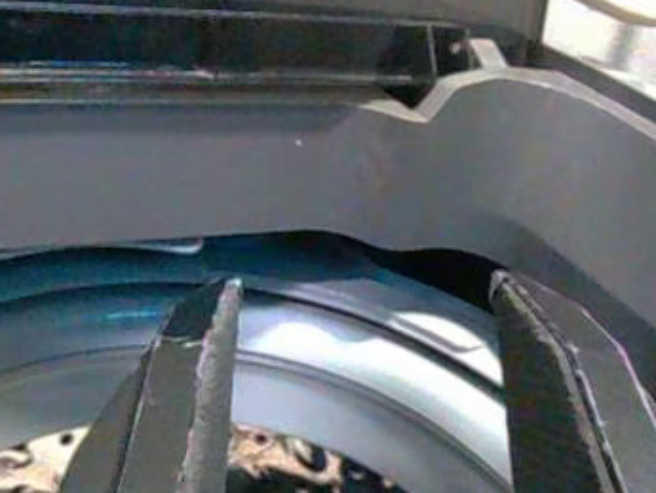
Which is at a greater distance from the camera, the spot at (297,358) or the spot at (424,52)? Answer: the spot at (297,358)
Do you think the spot at (259,31) or the spot at (324,414) is closer to the camera? Answer: the spot at (259,31)
Estimate how far from the lens the spot at (483,6) is. Use centimeters. Answer: 36.1 centimetres
The spot at (261,94) is how far from the camera? Use centimeters. Answer: 31.3 centimetres
What is the depth value of the spot at (139,261)? Use centimeters. Answer: 35.8 centimetres
